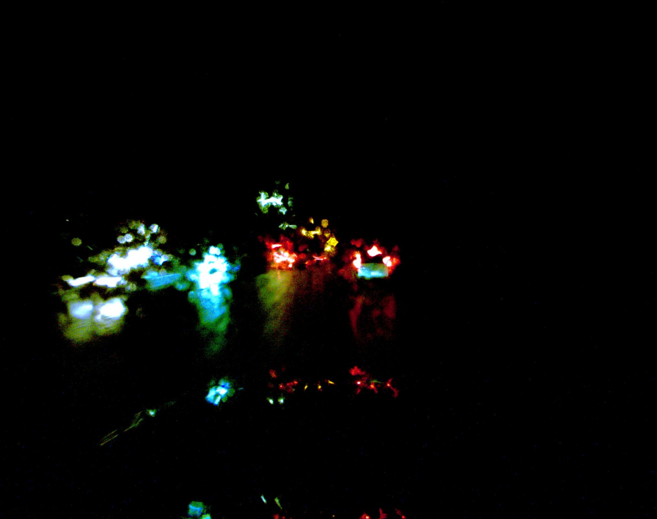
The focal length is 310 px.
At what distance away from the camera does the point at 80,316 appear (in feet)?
26.7

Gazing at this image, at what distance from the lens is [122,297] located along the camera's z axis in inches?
559

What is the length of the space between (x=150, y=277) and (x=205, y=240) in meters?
5.08

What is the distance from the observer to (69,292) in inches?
581

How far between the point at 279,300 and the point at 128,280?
839cm

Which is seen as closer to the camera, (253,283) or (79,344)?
(79,344)

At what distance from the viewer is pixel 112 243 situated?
21.5 metres

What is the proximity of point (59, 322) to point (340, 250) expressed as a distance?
33.6 ft

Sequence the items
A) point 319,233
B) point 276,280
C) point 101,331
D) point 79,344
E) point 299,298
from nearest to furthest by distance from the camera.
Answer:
1. point 79,344
2. point 101,331
3. point 299,298
4. point 276,280
5. point 319,233

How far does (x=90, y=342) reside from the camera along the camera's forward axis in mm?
5967

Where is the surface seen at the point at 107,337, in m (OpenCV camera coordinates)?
(-4.39, 1.52, 6.16)

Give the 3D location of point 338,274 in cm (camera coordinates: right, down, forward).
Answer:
(47, 69, 1452)

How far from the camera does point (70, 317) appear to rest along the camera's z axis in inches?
335

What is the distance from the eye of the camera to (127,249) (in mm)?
21653

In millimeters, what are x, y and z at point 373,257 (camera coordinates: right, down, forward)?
(2056, -83, 14501)

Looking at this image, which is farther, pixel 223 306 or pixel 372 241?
pixel 223 306

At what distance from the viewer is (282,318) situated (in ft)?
25.4

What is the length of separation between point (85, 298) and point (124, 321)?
7903 mm

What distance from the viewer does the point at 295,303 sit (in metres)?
10.2

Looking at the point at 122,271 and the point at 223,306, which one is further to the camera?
the point at 223,306

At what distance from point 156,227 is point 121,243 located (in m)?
39.3

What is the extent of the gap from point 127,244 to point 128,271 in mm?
8429

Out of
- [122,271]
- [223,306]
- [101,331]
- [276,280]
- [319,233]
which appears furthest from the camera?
[319,233]
